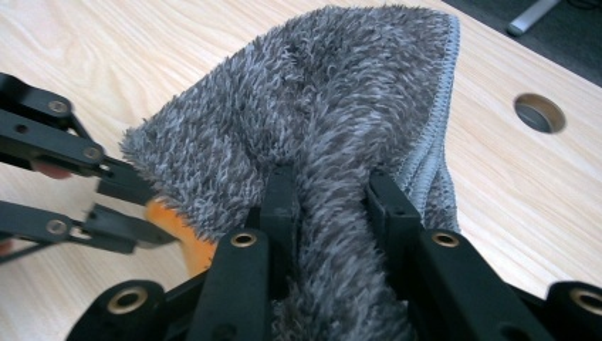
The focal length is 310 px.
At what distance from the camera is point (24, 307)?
0.187 m

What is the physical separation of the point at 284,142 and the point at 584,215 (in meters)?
0.280

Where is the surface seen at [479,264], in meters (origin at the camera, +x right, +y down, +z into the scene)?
(0.036, 0.019, 0.062)

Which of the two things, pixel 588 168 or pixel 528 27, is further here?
pixel 528 27

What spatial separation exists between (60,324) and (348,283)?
0.658 ft

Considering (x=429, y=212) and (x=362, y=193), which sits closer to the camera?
(x=362, y=193)

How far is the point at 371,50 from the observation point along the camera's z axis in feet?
0.385

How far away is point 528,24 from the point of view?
1388mm

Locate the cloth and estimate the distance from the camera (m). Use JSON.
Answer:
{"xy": [334, 142], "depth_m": 0.098}

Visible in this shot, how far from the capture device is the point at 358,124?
9.9cm

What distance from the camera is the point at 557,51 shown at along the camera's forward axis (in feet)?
4.389

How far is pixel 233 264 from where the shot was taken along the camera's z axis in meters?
0.062

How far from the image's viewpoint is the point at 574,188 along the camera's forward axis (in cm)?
26.0

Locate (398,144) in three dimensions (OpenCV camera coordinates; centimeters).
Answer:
(3.4, -0.9, 10.5)

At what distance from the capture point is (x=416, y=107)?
0.112 m

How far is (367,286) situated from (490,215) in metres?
0.214

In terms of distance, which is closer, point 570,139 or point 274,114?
point 274,114
